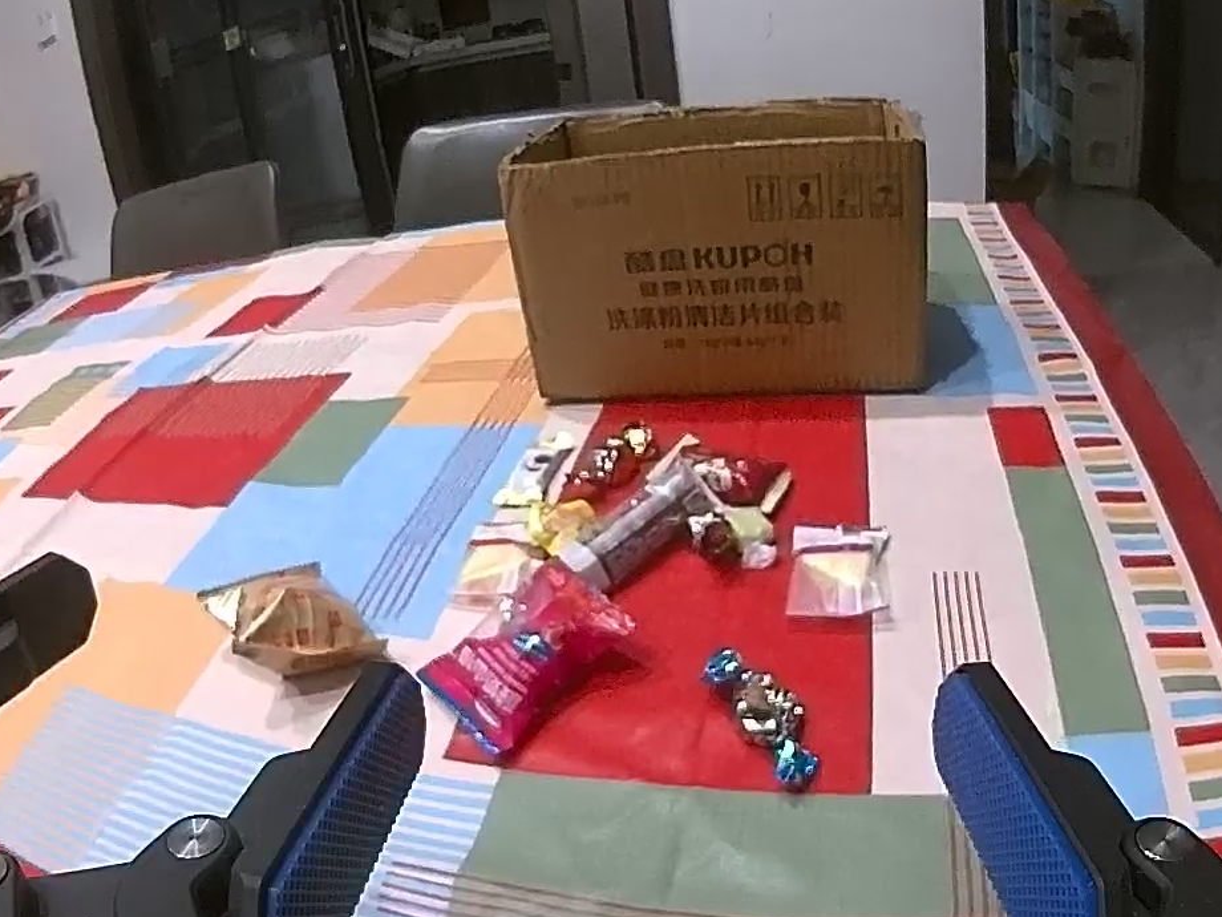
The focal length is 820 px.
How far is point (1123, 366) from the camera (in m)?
0.472
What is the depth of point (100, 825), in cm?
25.6
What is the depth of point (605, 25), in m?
1.599
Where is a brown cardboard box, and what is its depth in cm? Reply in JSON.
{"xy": [721, 246], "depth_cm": 43.7}
